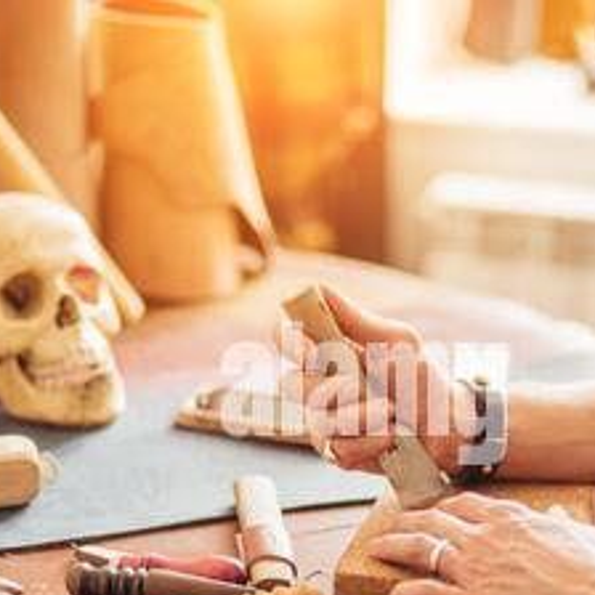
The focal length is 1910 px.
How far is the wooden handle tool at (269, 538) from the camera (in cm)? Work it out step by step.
Edge pixels: (250, 475), (274, 586)
Real size parallel to the image plane ≈ 9.3 cm
Size in pixels = √((274 - 250)² + (586 - 475)²) = 114 px
Distance = focal length × real size / size in pixels = 1910 × 9.3 / 114 = 155.8 cm
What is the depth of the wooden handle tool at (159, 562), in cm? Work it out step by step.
Edge pixels: (73, 549), (246, 571)
Real size parallel to the image plane ≈ 13.6 cm
Size in pixels = √((246 - 73)² + (571 - 549)²) = 174 px
Distance = focal length × real size / size in pixels = 1910 × 13.6 / 174 = 149.3 cm
